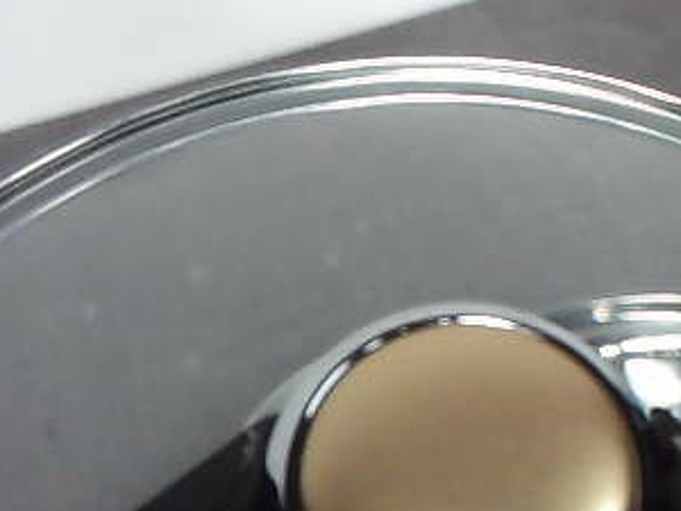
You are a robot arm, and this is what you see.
Operator: Please determine whether pixel x=352, y=446 is closer to the camera than pixel x=130, y=332. Answer yes or no.
Robot: yes
Operator: If I'm looking through this camera, how far away is pixel x=464, y=482, in centimetres?
Robot: 10.4cm
Operator: From where this photo was taken, how far away is pixel x=85, y=344, in centimetres?
Robot: 19.2cm
